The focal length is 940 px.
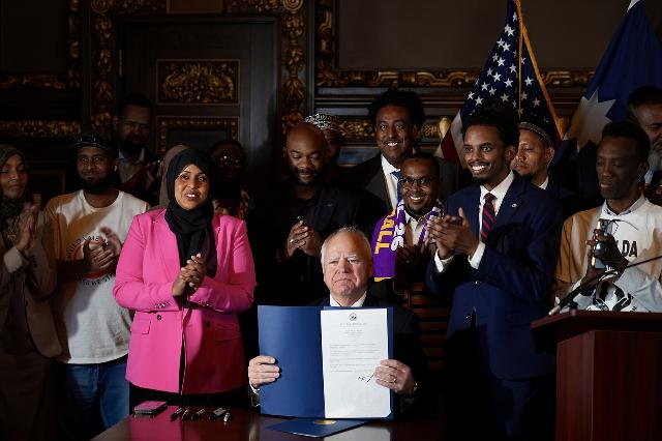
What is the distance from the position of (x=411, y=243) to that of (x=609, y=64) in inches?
77.7

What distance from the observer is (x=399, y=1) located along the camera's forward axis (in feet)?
22.4

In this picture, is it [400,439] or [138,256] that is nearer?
[400,439]

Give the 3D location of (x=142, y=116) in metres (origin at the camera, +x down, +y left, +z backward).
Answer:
(-0.61, 1.11, -5.55)

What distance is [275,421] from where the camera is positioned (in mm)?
3086

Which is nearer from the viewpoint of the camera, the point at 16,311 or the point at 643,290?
the point at 643,290

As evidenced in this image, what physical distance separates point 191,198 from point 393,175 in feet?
4.22

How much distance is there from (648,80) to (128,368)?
10.9 ft

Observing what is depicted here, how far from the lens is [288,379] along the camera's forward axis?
10.3 feet

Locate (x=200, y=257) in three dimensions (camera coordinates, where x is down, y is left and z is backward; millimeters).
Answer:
(146, 520, -3742)

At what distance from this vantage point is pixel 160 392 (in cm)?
389

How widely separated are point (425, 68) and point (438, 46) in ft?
0.64

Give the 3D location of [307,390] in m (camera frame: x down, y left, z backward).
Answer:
(0.56, 0.08, -3.11)

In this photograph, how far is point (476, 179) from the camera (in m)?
3.94

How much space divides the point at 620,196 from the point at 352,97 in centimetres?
322

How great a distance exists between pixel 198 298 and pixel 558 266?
59.0 inches

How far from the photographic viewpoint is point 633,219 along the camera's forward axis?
12.4ft

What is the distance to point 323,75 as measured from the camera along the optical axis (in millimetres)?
6816

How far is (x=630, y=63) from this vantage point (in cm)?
541

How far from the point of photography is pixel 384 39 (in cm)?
682

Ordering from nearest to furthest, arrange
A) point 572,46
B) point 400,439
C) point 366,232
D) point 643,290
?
point 400,439, point 643,290, point 366,232, point 572,46

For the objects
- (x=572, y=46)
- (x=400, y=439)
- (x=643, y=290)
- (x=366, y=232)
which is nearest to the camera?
(x=400, y=439)

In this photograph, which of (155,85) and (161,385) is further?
(155,85)
